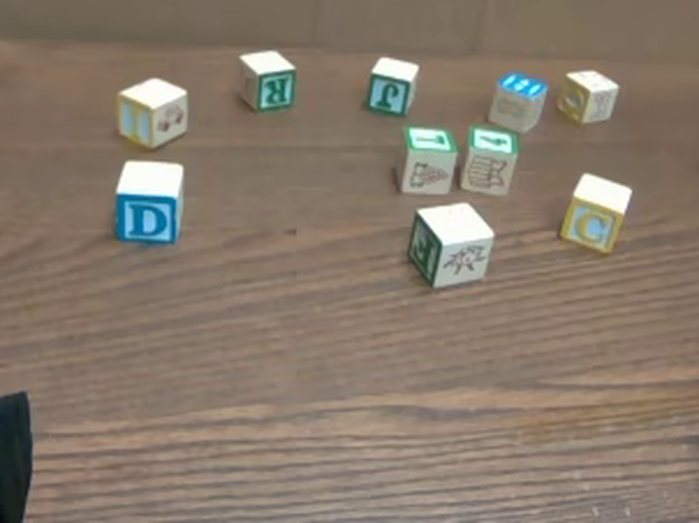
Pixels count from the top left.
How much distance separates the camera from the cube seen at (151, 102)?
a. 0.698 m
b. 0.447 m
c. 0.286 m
b
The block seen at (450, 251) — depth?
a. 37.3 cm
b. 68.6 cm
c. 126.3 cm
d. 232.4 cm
a
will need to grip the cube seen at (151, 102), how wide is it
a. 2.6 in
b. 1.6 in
b
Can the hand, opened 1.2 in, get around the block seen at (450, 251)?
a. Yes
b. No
b
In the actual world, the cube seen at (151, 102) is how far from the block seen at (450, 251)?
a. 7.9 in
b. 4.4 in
a
